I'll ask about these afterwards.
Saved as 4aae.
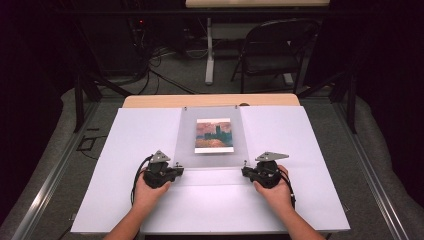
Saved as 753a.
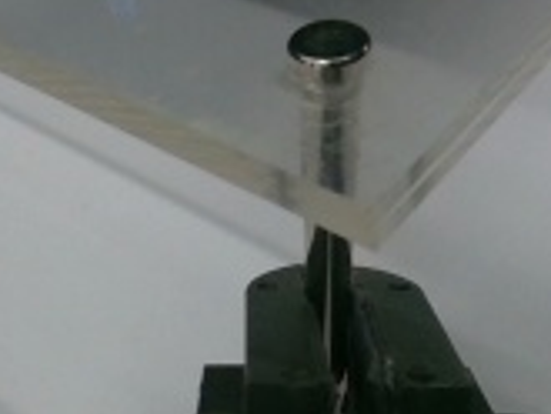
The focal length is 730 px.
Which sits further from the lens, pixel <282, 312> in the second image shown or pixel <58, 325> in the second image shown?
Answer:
pixel <58, 325> in the second image shown
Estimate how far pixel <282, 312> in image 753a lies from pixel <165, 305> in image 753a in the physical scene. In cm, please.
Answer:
5.4 cm
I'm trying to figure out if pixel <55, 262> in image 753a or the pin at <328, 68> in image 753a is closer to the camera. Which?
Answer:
the pin at <328, 68> in image 753a
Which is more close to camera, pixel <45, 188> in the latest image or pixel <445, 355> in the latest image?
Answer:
pixel <445, 355> in the latest image
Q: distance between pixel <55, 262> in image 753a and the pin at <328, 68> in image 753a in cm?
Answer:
8.7 cm
